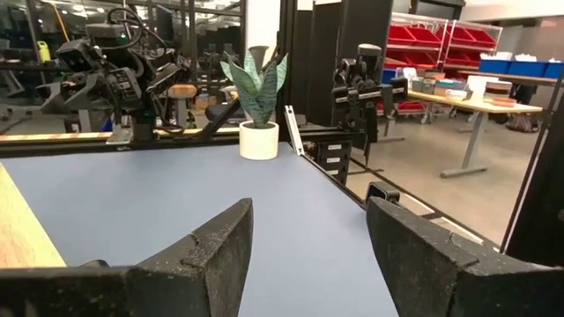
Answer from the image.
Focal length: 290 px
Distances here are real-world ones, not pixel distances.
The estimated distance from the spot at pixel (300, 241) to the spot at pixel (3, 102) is 4.775 m.
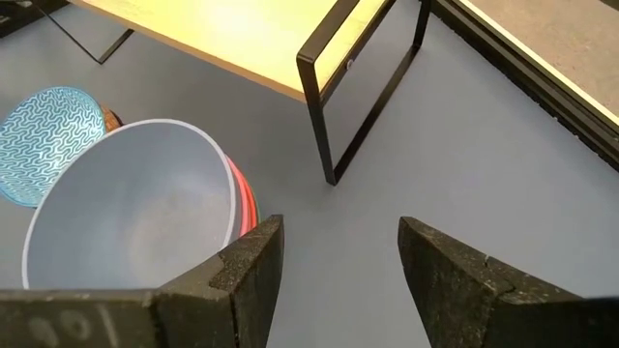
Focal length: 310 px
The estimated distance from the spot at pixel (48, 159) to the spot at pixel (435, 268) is 0.349 m.
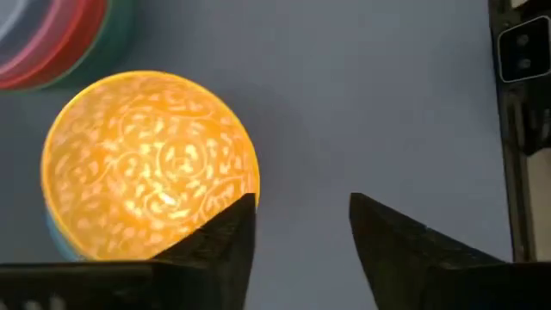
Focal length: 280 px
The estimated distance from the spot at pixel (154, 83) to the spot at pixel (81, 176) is 0.079 m.
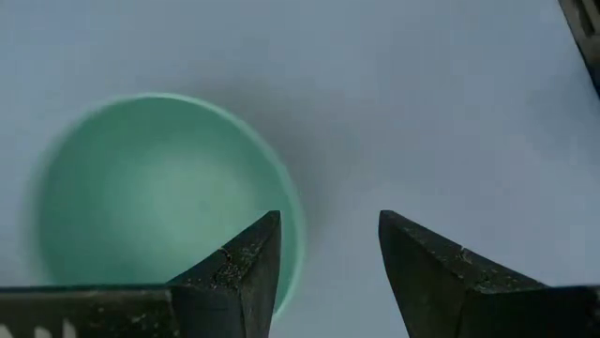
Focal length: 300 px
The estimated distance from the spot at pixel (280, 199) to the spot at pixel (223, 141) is 0.060 m.
